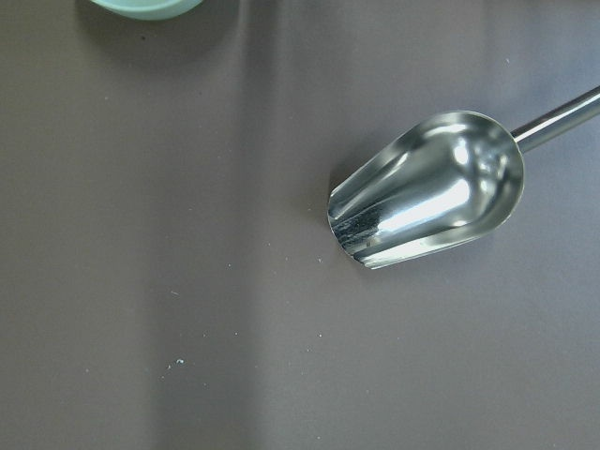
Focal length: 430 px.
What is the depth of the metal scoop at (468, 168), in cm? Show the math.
Actual span ≈ 9.4 cm
Opposite edges: (450, 113), (489, 230)
Span in pixels = √((489 − 450)² + (230 − 113)²) = 123 px
Depth = focal length × actual span ÷ span in pixels = 430 × 9.4 ÷ 123 = 32.9 cm
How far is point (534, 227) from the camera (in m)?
0.357
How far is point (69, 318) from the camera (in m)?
0.362
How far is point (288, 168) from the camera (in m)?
0.358
